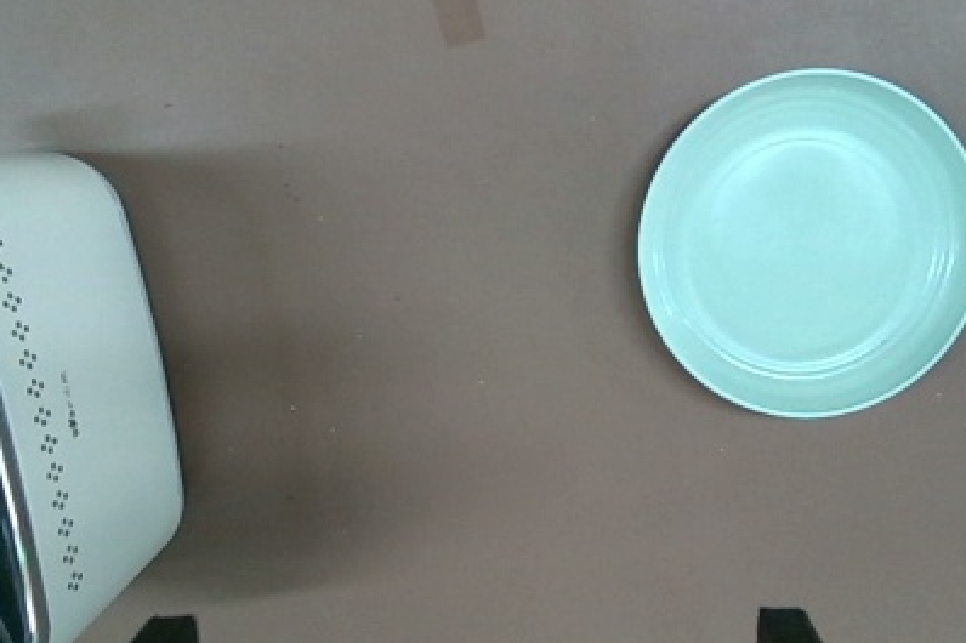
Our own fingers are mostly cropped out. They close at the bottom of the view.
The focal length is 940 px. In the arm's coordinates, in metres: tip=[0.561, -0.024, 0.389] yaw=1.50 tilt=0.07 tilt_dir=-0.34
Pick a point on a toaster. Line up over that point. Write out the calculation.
Toaster: pixel (52, 413)
Spot straight below the gripper: (539, 280)
Offset right in the picture ≈ -0.220 m
Offset up in the picture ≈ -0.036 m
Picture right, in the arm's axes = (cos(yaw), sin(yaw)) = (cos(1.50), sin(1.50)) = (0.071, 0.997)
Picture up, in the arm's axes = (-sin(yaw), cos(yaw)) = (-0.997, 0.071)
Move = offset right * picture right + offset up * picture up = -0.220 * (0.071, 0.997) + (-0.036) * (-0.997, 0.071) = (0.020, -0.222) m
Goal = tip + move = (0.561, -0.024) + (0.020, -0.222) = (0.581, -0.246) m
Distance to move = sqrt(0.020^2 + (-0.222)^2) = 0.223 m
Lined up already (within 0.02 m)? 0.223 >= 0.02, so no
